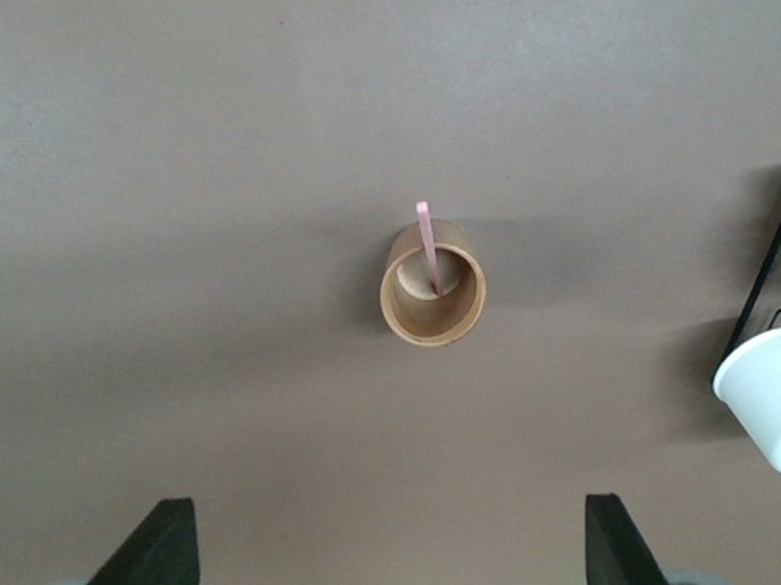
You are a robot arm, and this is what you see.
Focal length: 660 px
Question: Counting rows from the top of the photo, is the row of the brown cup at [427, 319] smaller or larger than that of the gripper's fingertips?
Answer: smaller

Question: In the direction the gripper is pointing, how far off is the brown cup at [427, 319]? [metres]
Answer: 0.396 metres

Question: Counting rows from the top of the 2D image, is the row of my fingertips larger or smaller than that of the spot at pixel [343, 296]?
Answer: larger

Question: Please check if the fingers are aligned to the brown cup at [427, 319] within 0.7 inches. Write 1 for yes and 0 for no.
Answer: 0

